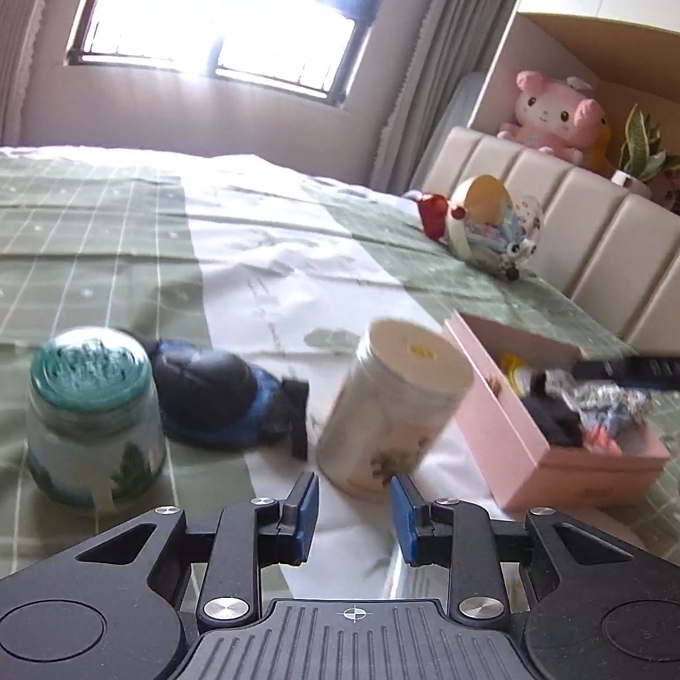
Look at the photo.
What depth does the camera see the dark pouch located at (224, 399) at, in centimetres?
28.2 centimetres

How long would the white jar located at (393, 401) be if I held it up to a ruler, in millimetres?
122 millimetres

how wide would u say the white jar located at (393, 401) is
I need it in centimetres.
6.7 centimetres

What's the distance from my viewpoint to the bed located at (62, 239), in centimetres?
42.8 centimetres

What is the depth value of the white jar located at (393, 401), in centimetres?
24.1 centimetres

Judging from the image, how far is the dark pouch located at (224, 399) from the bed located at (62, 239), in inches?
14.2 inches

